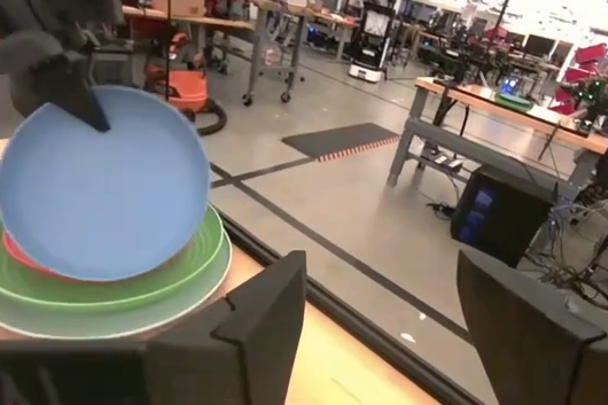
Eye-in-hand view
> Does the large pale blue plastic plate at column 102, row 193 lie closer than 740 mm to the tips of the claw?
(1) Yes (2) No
1
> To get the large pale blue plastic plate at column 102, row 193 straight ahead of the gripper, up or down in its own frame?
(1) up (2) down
2
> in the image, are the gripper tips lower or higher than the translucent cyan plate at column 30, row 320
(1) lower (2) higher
2
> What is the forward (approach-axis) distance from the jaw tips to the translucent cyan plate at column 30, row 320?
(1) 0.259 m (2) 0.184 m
2
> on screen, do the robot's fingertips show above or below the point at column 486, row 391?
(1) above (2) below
1
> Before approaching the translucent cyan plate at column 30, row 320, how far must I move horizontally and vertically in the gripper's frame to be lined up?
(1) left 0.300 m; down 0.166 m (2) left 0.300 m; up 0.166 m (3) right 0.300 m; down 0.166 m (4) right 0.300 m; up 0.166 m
1
